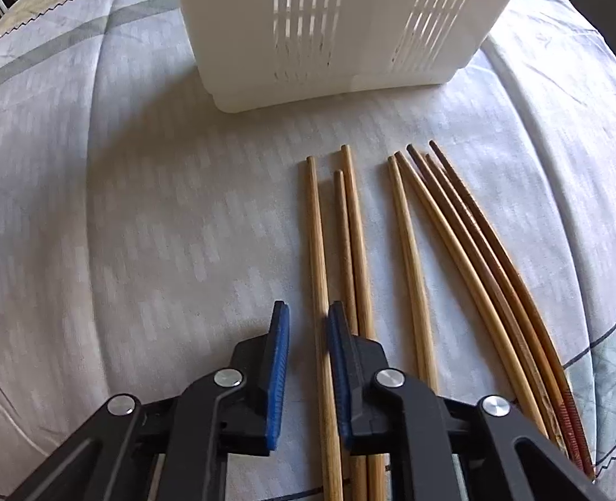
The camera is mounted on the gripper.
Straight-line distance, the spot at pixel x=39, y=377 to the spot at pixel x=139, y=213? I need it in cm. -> It's about 9.6 cm.
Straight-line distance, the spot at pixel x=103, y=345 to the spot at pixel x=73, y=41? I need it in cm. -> It's about 19.8 cm.
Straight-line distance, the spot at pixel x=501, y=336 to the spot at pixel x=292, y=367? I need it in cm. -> It's about 9.2 cm.
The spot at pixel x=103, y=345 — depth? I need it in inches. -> Roughly 4.9 in.
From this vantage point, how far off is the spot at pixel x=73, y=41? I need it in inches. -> Maybe 6.3 in.
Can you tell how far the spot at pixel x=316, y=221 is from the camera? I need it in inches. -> Roughly 5.5 in from the viewpoint.
